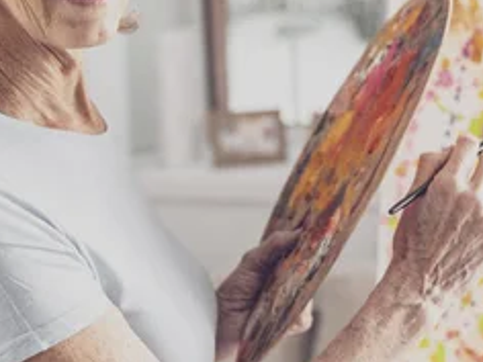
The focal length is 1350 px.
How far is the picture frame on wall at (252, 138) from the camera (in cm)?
320.9
